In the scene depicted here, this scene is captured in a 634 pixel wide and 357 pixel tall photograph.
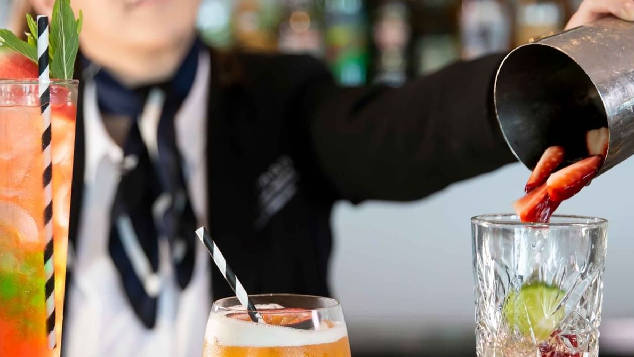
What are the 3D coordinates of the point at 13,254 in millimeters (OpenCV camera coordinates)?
(-213, 53, 724)

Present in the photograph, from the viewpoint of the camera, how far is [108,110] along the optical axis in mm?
1753

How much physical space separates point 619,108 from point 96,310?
1.08 meters

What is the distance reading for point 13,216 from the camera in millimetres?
726

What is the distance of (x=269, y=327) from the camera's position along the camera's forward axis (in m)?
0.74

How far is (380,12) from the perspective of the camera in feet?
7.59

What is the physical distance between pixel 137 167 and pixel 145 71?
17 cm

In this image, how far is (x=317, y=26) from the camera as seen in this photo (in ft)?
7.46

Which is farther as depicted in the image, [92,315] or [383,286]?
[383,286]

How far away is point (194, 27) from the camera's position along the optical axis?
5.85 feet

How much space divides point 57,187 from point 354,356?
1.63 meters

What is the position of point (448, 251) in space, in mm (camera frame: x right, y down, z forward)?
(337, 186, 2681)

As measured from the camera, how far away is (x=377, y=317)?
2.66 meters

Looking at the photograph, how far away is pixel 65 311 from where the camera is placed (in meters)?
1.63

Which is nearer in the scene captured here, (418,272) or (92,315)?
(92,315)

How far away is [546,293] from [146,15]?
3.57 ft

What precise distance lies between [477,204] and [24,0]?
1.31 meters

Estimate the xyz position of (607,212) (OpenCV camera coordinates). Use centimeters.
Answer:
(74, 9, 267)

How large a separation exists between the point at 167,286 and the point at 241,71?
402 mm

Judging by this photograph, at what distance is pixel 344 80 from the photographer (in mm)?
2243

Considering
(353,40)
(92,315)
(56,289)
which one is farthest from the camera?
(353,40)

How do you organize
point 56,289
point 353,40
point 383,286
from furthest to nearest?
point 383,286
point 353,40
point 56,289

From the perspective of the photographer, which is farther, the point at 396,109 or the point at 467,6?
the point at 467,6
